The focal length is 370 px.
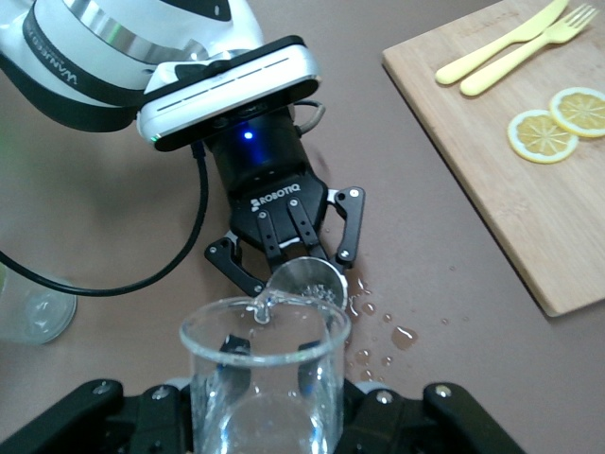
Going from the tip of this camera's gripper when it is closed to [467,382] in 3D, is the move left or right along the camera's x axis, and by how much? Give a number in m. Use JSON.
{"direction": "right", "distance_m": 0.141}

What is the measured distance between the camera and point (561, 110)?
34.5 cm

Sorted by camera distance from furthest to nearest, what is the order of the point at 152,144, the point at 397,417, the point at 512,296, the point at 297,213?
the point at 512,296 > the point at 297,213 > the point at 152,144 > the point at 397,417

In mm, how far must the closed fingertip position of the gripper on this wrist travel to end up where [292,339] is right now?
16

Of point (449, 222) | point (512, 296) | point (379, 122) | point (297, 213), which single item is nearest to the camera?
point (297, 213)

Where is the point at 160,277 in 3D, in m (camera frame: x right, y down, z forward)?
(-0.132, 0.045, 0.332)

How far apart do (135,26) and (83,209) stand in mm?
261

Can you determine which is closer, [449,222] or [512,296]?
[512,296]

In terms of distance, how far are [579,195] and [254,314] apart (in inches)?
12.08

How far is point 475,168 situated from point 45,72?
0.377 meters

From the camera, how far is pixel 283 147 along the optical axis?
0.872ft

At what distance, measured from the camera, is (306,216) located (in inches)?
10.20

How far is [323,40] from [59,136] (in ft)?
1.268

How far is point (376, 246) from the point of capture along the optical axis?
351 millimetres

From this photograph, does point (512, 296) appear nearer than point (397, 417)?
No

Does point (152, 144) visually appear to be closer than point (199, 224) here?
Yes

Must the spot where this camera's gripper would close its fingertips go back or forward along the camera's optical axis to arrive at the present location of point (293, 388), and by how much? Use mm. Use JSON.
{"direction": "back", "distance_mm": 50}

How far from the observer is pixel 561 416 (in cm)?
27.0

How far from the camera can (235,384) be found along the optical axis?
0.113 meters

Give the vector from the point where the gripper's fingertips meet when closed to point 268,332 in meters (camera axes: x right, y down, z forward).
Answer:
(-0.007, -0.010, 0.013)

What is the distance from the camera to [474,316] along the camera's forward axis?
309 millimetres

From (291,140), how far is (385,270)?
0.494 ft

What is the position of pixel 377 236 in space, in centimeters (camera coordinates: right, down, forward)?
(7.0, 0.8, 35.5)

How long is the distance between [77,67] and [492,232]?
375mm

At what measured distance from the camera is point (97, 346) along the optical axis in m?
0.366

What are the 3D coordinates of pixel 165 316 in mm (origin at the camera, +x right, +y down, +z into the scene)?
(-139, 88, 365)

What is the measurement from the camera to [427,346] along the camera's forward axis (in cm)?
30.7
